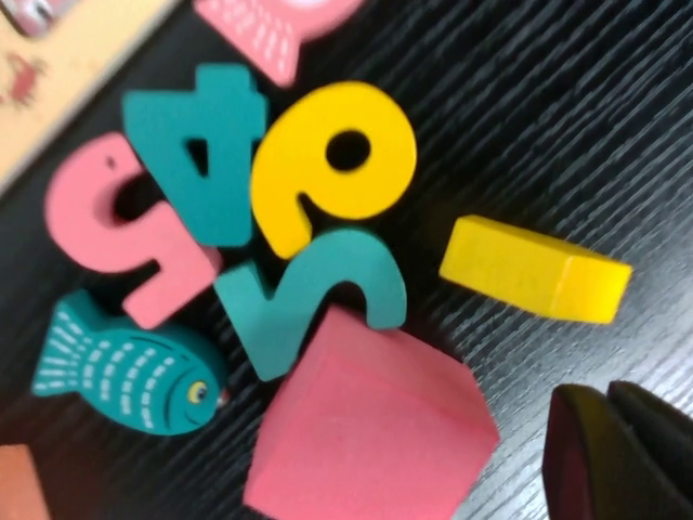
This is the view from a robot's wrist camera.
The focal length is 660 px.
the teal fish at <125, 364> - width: 2.1 centimetres
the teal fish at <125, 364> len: 3.9 centimetres
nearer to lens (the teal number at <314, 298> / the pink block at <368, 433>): The pink block
